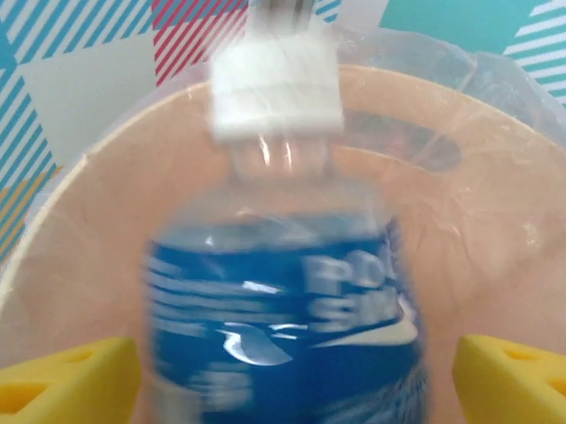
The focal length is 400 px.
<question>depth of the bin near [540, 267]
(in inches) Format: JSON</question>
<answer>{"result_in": 8.8}</answer>
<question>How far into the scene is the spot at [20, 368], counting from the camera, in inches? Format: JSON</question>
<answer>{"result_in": 3.0}</answer>
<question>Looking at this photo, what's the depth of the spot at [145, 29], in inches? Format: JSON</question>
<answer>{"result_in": 10.5}</answer>
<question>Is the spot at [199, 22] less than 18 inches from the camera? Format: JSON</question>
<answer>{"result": true}</answer>
